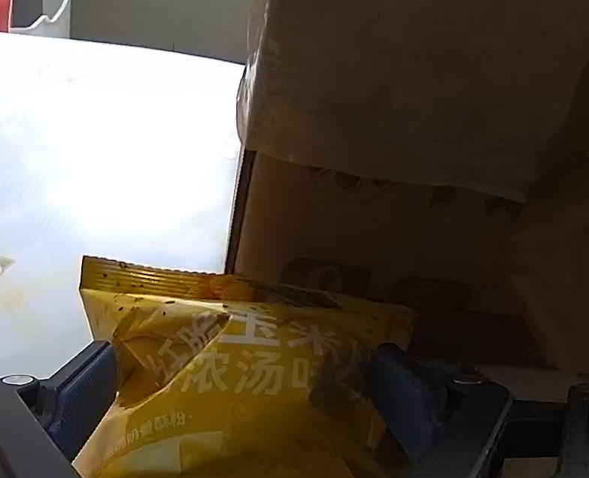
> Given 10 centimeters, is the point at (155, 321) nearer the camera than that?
no
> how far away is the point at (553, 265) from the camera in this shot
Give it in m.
0.199 meters
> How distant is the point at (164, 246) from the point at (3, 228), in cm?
8.5 centimeters
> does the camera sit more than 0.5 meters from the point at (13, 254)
no
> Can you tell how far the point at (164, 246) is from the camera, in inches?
10.8 inches
